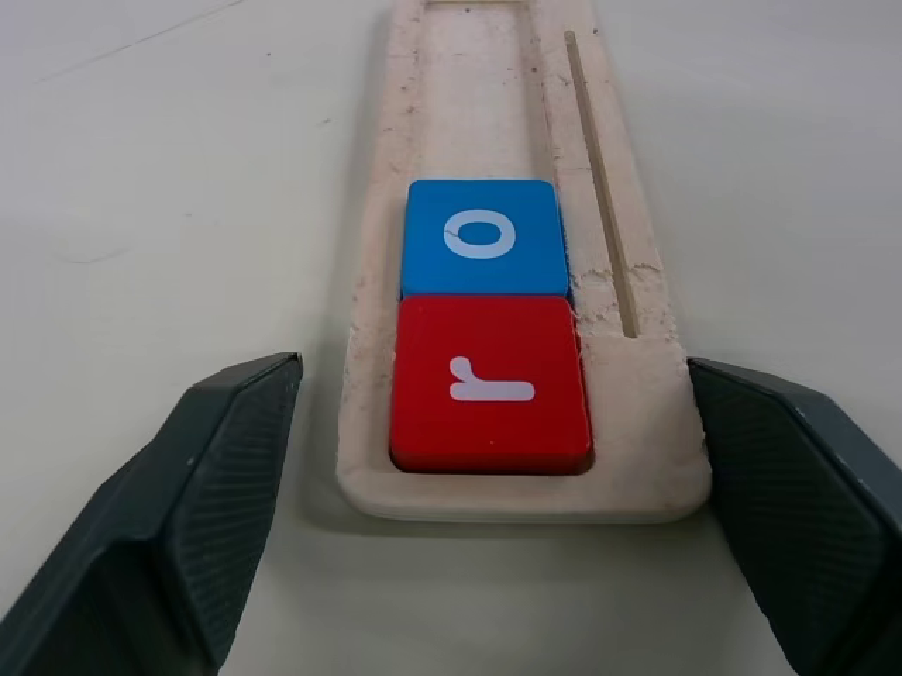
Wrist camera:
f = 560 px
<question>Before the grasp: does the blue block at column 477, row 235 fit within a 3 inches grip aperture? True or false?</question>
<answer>True</answer>
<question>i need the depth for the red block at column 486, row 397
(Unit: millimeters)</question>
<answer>85 millimeters</answer>
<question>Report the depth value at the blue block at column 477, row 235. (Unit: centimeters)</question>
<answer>10.0 centimeters</answer>
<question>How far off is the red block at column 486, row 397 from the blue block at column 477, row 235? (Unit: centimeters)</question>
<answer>3.2 centimeters</answer>
